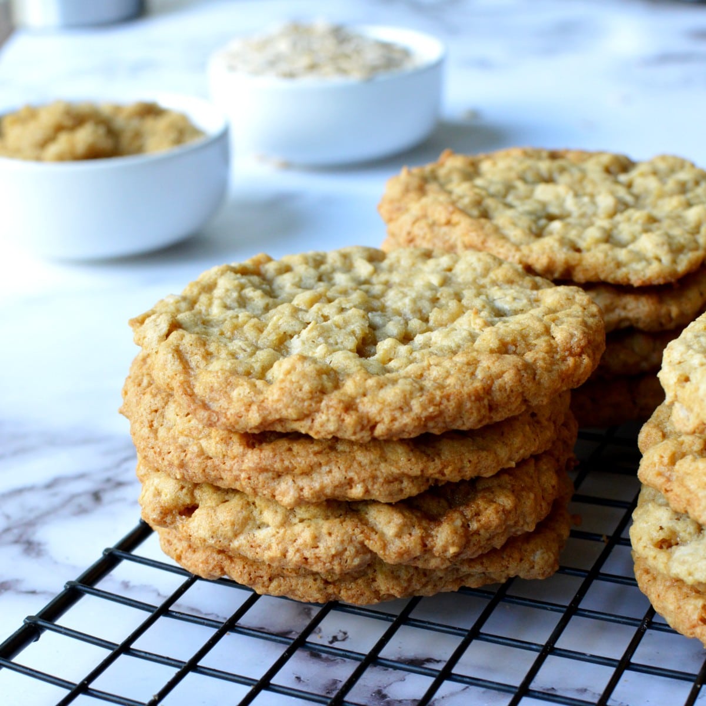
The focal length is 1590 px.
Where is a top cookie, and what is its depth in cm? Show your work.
Position in the image: (370, 342)
Endpoints: (141, 346), (603, 339)
Apparent size = sqrt((603 - 141)**2 + (346 - 339)**2) = 462 px
Actual size ~ 9.0 cm
Distance = focal length * actual size / apparent size = 1590 * 9.0 / 462 = 31.0 cm
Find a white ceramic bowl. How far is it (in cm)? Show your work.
Position in the image: (332, 108)
Endpoints: (229, 119), (440, 95)
Apparent size = sqrt((440 - 229)**2 + (119 - 95)**2) = 212 px
Actual size ~ 7.4 cm
Distance = focal length * actual size / apparent size = 1590 * 7.4 / 212 = 55.5 cm
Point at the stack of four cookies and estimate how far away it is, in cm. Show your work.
Position in the image: (362, 420)
Endpoints: (133, 434), (567, 409)
Apparent size = sqrt((567 - 133)**2 + (434 - 409)**2) = 435 px
Actual size ~ 8.3 cm
Distance = focal length * actual size / apparent size = 1590 * 8.3 / 435 = 30.3 cm
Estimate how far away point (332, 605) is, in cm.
31.0
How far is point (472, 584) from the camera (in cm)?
30.8
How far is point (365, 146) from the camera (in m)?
0.56
